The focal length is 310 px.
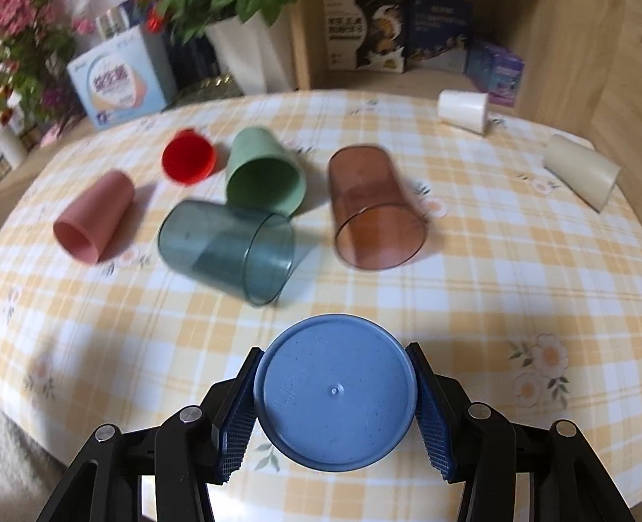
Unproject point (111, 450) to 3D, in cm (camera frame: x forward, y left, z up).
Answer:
(5.4, 5.6, -4.8)

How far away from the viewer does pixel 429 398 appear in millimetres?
82

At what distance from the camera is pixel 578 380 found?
0.547 feet

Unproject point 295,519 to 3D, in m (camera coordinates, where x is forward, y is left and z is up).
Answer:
(0.139, 0.018, -0.159)

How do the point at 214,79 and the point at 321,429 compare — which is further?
the point at 214,79

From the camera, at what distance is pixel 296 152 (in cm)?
35.9

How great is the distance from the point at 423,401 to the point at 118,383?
239 mm

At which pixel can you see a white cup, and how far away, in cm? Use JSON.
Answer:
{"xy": [465, 111], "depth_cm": 34.7}

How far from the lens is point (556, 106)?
0.37 metres

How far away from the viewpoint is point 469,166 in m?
0.33

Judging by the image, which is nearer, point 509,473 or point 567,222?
point 509,473

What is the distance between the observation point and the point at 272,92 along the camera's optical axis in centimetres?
50.9

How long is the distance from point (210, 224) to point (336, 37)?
58.1 centimetres

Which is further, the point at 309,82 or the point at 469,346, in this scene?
the point at 309,82

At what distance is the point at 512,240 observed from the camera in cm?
25.5

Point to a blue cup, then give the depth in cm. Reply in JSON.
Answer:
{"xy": [336, 393], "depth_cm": 8.7}

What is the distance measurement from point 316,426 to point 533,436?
66 mm

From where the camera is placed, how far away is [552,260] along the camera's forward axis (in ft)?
0.78

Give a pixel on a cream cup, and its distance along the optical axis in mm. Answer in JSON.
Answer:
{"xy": [581, 170], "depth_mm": 267}

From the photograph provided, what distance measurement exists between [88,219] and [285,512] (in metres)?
0.32
